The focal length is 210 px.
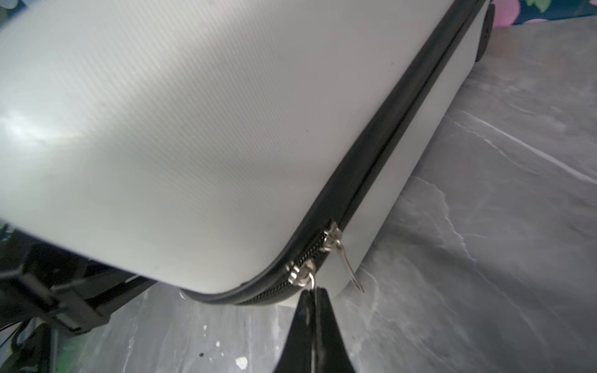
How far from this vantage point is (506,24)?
325 millimetres

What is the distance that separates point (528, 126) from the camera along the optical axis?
21.1 centimetres

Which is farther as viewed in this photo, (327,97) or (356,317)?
(356,317)

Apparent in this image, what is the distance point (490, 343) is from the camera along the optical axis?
140mm

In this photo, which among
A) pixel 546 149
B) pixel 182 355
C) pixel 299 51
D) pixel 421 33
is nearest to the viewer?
pixel 299 51

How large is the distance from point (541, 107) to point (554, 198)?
0.106 meters

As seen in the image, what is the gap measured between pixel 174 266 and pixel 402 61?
128 millimetres

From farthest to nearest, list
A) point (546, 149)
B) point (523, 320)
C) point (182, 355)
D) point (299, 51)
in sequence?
point (182, 355)
point (546, 149)
point (523, 320)
point (299, 51)

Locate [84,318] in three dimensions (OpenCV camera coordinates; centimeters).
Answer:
(-17.5, 9.9, 16.1)

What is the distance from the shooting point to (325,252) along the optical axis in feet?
0.316

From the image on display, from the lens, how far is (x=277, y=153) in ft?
0.221

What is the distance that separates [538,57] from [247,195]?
0.378 m

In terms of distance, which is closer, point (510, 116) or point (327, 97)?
point (327, 97)

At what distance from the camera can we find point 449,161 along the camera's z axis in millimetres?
224

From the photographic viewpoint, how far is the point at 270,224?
7.8 centimetres

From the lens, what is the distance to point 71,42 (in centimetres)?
4.2

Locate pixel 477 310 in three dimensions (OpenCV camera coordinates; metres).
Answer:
(0.119, 0.089, 0.151)

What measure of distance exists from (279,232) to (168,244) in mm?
37

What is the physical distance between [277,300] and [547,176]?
0.791 ft

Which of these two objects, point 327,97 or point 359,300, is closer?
point 327,97

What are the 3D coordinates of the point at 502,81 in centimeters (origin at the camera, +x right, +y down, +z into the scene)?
(23.1, -11.4, 25.4)

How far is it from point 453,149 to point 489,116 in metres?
0.057

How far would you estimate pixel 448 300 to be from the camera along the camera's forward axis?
16.1 cm
